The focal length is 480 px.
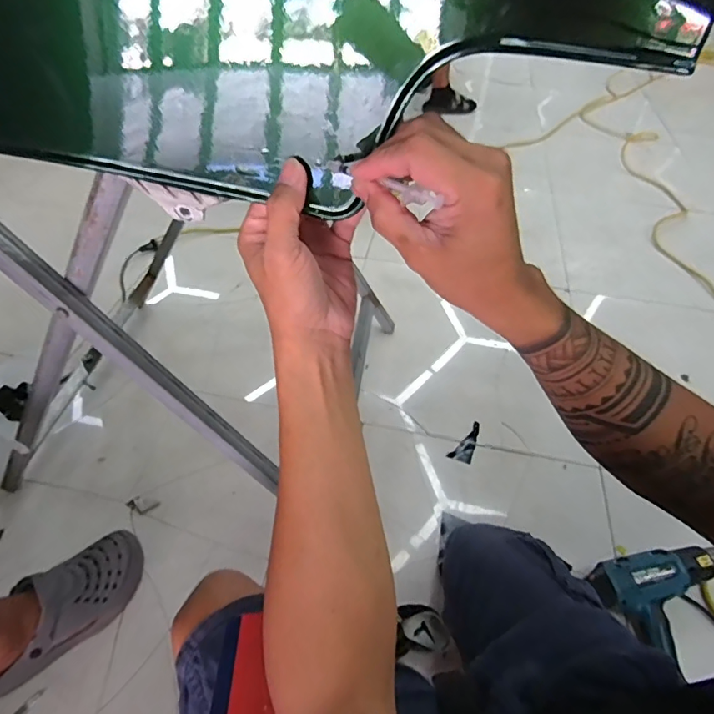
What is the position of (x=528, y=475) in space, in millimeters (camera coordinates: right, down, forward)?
(341, 235, 960)

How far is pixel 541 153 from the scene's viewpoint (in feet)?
6.353

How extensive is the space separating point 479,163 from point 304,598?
250mm

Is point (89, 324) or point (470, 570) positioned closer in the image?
point (89, 324)

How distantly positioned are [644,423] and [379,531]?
0.602ft

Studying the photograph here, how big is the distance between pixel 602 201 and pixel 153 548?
1755 millimetres

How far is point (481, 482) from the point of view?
957 mm

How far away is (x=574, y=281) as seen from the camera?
147.1 centimetres

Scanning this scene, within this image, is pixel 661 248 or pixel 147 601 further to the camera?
pixel 661 248

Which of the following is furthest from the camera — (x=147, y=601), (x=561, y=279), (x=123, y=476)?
(x=561, y=279)

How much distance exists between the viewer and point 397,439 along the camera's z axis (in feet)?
3.312

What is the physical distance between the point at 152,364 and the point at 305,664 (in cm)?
39.0

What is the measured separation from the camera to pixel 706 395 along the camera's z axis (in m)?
1.222

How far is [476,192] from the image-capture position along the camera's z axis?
0.766 ft

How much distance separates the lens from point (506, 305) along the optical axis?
0.897 feet

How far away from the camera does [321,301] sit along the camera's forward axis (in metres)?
0.305

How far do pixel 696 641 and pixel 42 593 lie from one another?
1033 mm

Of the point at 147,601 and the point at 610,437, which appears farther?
the point at 147,601

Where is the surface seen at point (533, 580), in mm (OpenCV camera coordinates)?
(235, 298, 641)

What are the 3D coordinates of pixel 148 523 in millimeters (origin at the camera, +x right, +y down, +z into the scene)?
(-377, 300, 869)

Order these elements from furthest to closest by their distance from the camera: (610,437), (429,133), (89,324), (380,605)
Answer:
(89,324) > (610,437) > (380,605) > (429,133)

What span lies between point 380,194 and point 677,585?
0.837 metres

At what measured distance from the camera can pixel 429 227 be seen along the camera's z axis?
10.16 inches
